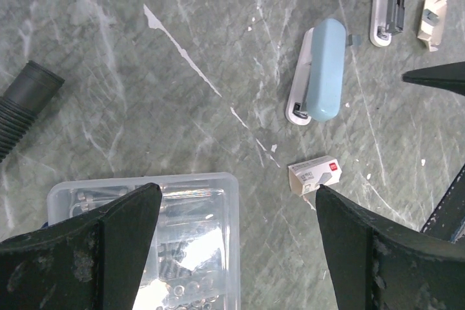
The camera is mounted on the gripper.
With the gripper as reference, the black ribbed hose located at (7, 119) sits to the left.
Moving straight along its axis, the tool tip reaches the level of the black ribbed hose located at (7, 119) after 5.3 centimeters.
